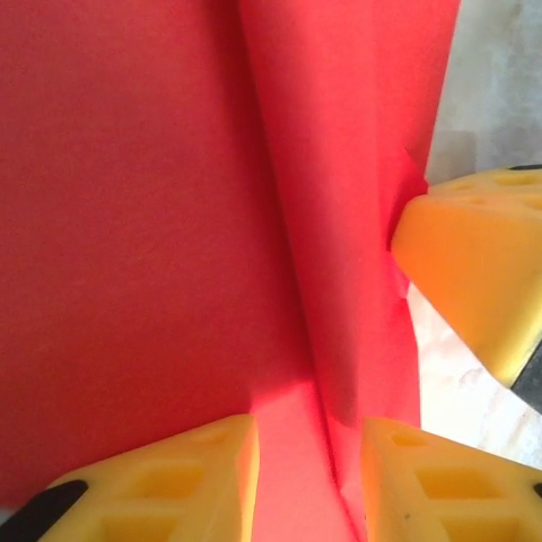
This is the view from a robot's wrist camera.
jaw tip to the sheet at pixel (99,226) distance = 60 millimeters
